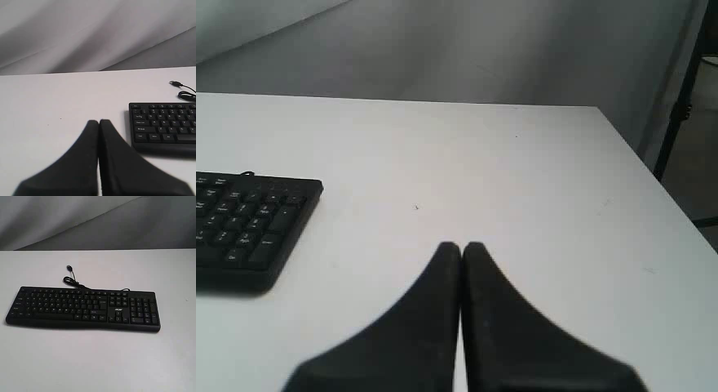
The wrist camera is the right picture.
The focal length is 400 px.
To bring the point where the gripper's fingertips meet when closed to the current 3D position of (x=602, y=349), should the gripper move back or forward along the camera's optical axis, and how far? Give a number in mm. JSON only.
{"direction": "forward", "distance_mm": 172}

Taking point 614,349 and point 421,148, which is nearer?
point 614,349

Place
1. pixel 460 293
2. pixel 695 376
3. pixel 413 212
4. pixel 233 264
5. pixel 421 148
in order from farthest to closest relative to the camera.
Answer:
pixel 421 148 → pixel 413 212 → pixel 233 264 → pixel 695 376 → pixel 460 293

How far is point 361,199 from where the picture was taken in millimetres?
427

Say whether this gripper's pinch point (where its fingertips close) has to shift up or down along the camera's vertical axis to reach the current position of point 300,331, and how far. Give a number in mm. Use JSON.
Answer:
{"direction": "down", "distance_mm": 74}

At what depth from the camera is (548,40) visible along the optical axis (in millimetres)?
817

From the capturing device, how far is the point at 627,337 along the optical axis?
301 mm

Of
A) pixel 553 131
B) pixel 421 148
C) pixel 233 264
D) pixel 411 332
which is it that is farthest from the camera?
pixel 553 131

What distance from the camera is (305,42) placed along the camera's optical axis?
825mm

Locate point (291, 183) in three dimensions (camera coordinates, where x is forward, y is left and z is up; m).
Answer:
(0.394, 0.161, -0.004)

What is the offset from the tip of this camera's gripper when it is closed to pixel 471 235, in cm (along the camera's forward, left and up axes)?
(26.6, -1.4, -2.0)

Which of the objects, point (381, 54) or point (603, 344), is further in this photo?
point (381, 54)

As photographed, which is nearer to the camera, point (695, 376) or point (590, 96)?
point (695, 376)

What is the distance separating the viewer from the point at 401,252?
0.361 m

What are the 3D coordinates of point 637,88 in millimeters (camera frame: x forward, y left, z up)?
(866, -387, 196)

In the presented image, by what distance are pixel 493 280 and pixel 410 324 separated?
0.026 m

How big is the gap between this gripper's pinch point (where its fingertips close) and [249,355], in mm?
223

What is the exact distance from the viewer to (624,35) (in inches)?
31.96

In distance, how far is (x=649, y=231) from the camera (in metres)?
0.407

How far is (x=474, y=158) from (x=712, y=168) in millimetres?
714

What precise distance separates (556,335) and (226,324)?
0.297 m

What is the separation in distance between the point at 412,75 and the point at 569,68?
33.0 cm

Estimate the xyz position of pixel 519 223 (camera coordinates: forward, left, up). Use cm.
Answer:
(40.6, -6.4, -4.4)

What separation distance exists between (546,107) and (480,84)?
244mm

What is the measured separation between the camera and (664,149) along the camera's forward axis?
2.865ft

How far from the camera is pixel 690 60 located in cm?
78.5

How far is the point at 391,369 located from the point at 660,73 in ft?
3.090
